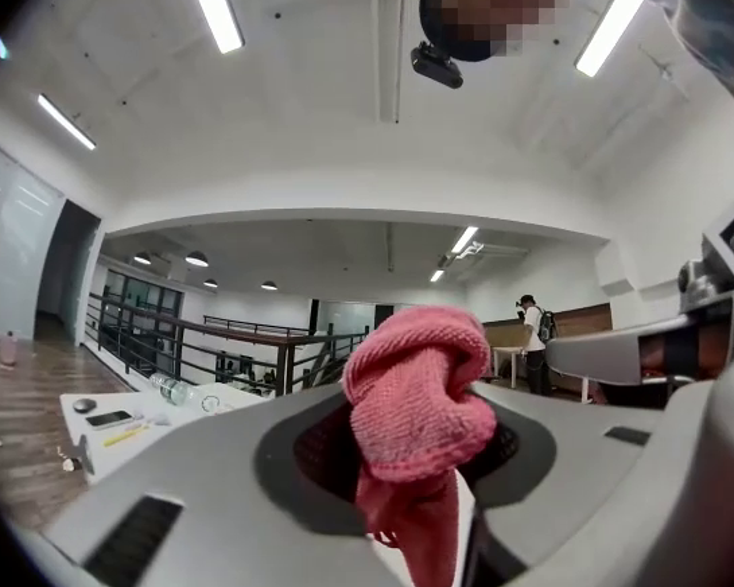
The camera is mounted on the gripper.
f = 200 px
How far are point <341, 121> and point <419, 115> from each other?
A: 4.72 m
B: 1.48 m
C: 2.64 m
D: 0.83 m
D
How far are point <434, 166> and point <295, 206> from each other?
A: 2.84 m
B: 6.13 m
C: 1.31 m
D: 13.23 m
C
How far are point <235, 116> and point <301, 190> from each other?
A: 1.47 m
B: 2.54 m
A
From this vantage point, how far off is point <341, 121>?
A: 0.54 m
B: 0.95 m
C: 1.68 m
C
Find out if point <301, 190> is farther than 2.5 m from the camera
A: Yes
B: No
B
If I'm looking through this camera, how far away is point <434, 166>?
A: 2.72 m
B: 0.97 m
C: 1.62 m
C
